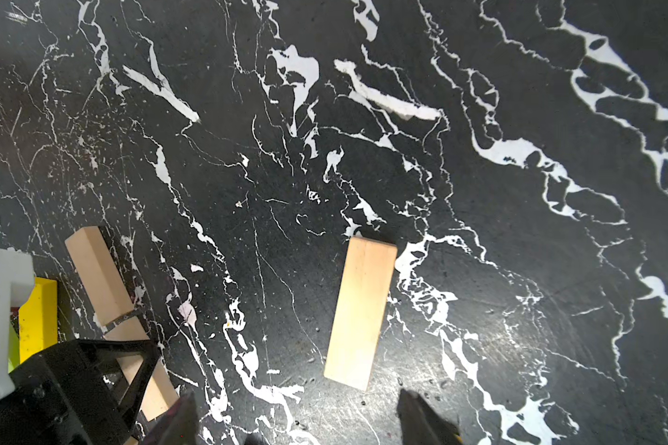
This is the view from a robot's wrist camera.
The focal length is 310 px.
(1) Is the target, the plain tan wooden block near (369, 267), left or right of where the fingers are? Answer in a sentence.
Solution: Relative to the gripper, the plain tan wooden block near (369, 267) is on the right.
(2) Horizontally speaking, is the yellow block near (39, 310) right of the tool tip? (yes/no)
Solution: No
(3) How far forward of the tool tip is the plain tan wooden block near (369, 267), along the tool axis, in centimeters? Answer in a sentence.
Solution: Projected onto the approach axis, the distance from the fingertips to the plain tan wooden block near (369, 267) comes to 10.3 centimeters.
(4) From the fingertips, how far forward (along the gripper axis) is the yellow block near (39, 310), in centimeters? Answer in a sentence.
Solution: Only counting the approach direction, the yellow block near (39, 310) is forward of the fingertip plane by 15.5 centimeters.
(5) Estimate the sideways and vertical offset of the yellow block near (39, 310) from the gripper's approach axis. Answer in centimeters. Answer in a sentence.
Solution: The in-plane displacement from the gripper axis to the yellow block near (39, 310) amounts to 23.5 centimeters to the left and 9.7 centimeters down.
